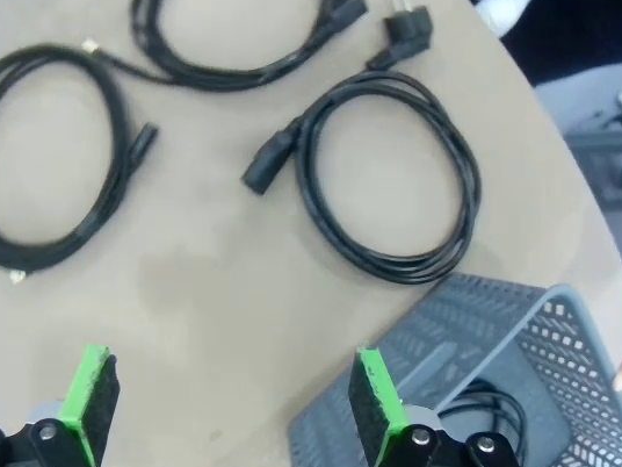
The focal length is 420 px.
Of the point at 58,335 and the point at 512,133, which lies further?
the point at 512,133

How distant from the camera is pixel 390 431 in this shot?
0.093 meters

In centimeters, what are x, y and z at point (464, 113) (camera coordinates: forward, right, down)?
(33.1, 12.9, -10.1)

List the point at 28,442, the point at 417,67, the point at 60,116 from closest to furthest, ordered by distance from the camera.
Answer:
the point at 28,442 < the point at 60,116 < the point at 417,67

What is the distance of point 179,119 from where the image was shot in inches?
11.49

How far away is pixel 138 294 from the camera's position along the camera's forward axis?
0.964 feet

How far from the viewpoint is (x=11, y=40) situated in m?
0.259

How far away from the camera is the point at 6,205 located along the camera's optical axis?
0.884ft

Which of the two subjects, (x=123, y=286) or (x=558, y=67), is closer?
(x=123, y=286)

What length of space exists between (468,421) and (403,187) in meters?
0.222

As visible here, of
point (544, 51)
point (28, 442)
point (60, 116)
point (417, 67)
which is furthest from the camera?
point (544, 51)

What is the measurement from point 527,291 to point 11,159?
37.8cm

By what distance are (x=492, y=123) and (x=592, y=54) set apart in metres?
0.360

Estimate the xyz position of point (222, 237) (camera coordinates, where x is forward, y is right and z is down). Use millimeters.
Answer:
(303, -64, 3)

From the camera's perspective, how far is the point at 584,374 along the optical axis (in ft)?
0.858

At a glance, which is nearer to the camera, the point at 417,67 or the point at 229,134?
the point at 229,134

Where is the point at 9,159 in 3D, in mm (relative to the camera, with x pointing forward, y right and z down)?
(268, -234, -59)

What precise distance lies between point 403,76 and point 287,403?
272 mm

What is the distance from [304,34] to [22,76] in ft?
0.747

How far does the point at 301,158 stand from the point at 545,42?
525 millimetres

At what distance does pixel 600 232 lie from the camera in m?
0.366

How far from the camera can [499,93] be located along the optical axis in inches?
13.22

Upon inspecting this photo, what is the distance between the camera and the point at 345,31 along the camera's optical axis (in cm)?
30.9
